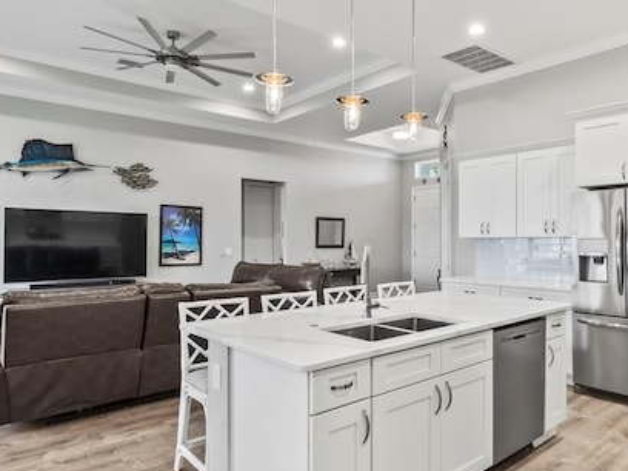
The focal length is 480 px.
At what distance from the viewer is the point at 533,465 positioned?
2641 mm

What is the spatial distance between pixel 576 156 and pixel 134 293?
3.88m

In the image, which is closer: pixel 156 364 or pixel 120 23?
pixel 156 364

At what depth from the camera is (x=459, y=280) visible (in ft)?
16.9

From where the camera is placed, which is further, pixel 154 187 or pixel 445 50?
pixel 154 187

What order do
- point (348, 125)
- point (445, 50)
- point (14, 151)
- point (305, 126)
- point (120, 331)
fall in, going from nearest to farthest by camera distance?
1. point (348, 125)
2. point (120, 331)
3. point (445, 50)
4. point (14, 151)
5. point (305, 126)

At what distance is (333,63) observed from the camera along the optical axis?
19.1ft

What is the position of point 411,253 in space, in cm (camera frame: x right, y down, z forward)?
(217, 39, 1036)

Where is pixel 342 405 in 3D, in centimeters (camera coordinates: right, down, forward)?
(12, 66, 183)

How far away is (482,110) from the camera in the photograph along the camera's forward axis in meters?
5.41

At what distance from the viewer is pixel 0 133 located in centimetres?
656

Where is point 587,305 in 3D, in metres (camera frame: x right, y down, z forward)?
(2.32, 0.59, 3.79)

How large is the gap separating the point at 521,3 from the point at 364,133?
4731 mm

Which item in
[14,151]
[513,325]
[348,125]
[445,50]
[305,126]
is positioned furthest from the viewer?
[305,126]

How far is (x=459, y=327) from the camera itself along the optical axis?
91.7 inches

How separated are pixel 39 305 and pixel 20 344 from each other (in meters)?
0.28

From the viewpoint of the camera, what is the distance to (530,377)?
2.74m

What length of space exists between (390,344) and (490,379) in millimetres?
855

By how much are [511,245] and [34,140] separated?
6.07 m

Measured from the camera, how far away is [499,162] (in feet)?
16.4

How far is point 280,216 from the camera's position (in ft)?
29.3

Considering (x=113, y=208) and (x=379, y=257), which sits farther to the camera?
(x=379, y=257)

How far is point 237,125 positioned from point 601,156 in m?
5.80
